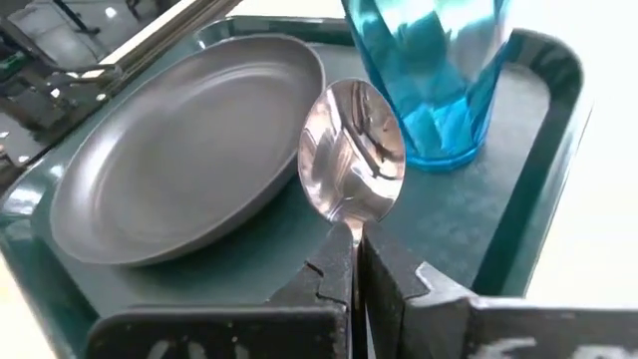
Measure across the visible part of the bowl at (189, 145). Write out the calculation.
True span: about 24.9 cm
Opposite edges: (71, 255), (314, 52)
Span in pixels = sqrt((314 - 71)^2 + (255 - 52)^2) = 317 px
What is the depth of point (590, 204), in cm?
17.5
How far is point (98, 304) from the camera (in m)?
0.240
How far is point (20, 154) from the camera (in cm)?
38.4
